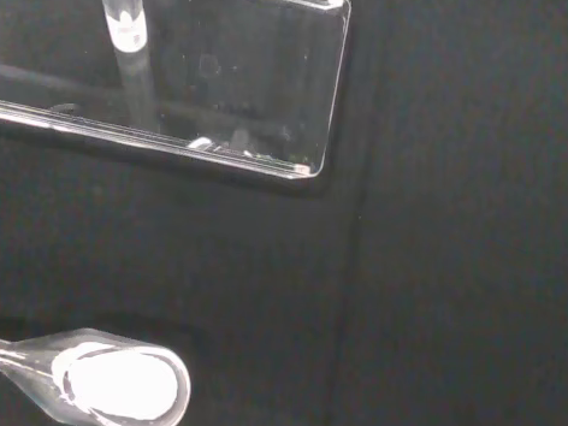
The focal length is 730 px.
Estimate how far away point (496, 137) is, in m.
0.357
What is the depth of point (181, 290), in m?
0.312
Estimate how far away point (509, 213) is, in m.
0.345
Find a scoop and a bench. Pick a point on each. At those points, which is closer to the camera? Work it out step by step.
Scoop: at (89, 385), depth: about 28.5 cm
Bench: at (512, 216), depth: about 34.5 cm
Depths: 28.5 < 34.5
Answer: scoop
